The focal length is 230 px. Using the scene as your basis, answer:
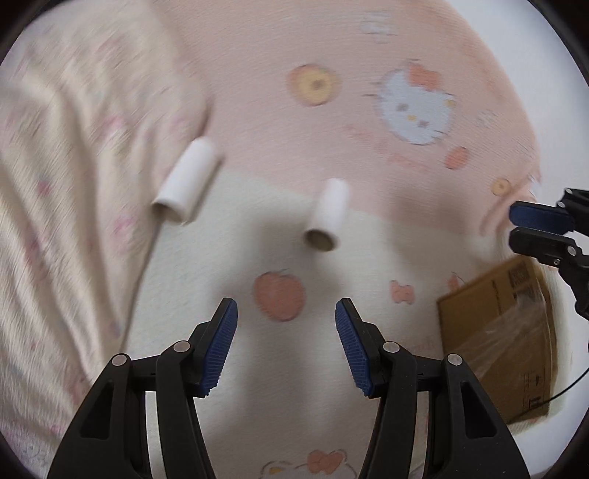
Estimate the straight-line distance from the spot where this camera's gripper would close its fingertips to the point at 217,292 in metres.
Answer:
0.114

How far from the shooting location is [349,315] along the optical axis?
0.324 ft

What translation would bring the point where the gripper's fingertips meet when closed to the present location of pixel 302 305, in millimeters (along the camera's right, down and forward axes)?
(13, 33, 116)

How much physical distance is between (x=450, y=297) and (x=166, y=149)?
46.5 cm

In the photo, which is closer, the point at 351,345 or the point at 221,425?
the point at 351,345

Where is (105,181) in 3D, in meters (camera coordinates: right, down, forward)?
(-0.161, -0.055, 0.141)

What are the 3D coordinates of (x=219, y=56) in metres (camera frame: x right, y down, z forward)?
(-0.099, -0.259, 0.217)

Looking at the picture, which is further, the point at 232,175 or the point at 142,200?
the point at 232,175

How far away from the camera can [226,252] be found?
0.240 m

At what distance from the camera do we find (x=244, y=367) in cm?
19.1

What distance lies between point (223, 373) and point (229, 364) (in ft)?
0.037

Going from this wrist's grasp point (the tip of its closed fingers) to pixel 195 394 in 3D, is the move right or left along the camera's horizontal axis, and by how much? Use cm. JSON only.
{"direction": "left", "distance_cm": 3.2}

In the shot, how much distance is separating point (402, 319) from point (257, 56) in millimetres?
425

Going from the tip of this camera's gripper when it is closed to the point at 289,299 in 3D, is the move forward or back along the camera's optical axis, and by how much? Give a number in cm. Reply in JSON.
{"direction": "forward", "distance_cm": 11.3}

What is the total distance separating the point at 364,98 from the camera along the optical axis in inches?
11.13

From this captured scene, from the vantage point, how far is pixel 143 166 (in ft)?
0.594

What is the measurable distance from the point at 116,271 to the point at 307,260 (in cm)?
21.1

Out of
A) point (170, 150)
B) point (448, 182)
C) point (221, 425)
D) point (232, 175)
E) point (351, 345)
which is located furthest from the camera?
point (448, 182)

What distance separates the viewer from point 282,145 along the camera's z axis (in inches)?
12.18

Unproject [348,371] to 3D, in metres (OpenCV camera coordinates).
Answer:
(0.066, 0.145, 0.225)

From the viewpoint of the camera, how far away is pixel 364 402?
210 millimetres

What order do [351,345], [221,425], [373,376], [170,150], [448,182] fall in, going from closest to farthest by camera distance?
[373,376] < [351,345] < [221,425] < [170,150] < [448,182]

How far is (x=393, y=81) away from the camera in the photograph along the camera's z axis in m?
0.260

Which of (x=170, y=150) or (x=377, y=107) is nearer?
(x=170, y=150)

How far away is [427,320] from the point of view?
0.311 m

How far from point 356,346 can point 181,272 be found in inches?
7.40

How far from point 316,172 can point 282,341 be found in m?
0.248
